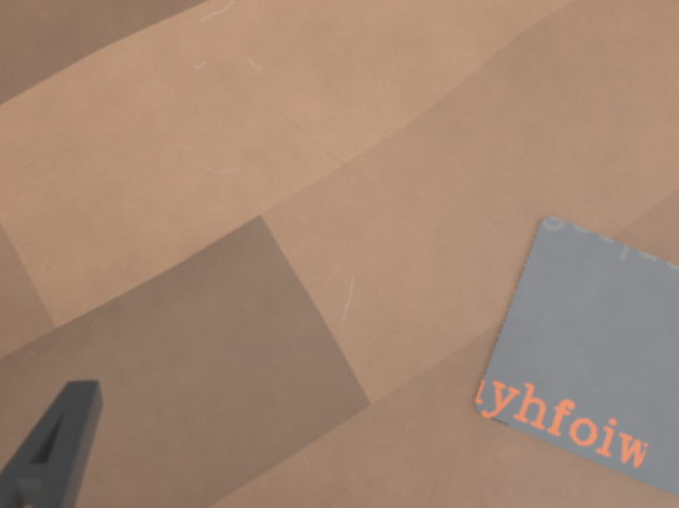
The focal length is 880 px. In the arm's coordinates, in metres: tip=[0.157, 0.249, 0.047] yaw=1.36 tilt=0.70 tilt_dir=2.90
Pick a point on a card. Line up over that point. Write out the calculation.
Card: at (641, 367)
Where the gripper would land if lowered vertically: (370, 385)
Offset right in the image ≈ 0.068 m
Offset up in the image ≈ 0.003 m
Image right, in the arm's axes = (cos(yaw), sin(yaw)) = (cos(1.36), sin(1.36)) = (0.209, 0.978)
Image up, in the arm's axes = (-sin(yaw), cos(yaw)) = (-0.978, 0.209)
Move = offset right * image right + offset up * image up = 0.068 * (0.209, 0.978) + 0.003 * (-0.978, 0.209) = (0.011, 0.067) m
Goal = tip + move = (0.157, 0.249) + (0.011, 0.067) = (0.168, 0.316) m
Length of the move = sqrt(0.011^2 + 0.067^2) = 0.068 m
Lined up to begin with (within 0.02 m)? 0.068 >= 0.02, so no
